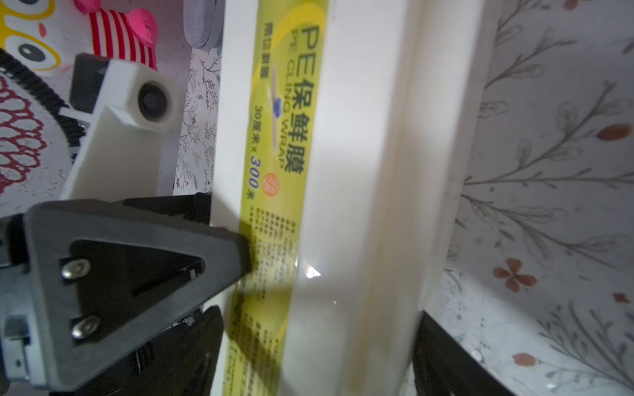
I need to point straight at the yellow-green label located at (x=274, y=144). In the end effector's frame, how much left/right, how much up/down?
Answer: Left by 0.015 m, then up by 0.067 m
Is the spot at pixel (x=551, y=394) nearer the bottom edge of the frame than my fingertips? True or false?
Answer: True
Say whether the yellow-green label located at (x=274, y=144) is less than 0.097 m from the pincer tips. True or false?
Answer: True
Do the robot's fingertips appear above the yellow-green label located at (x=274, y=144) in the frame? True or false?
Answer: False
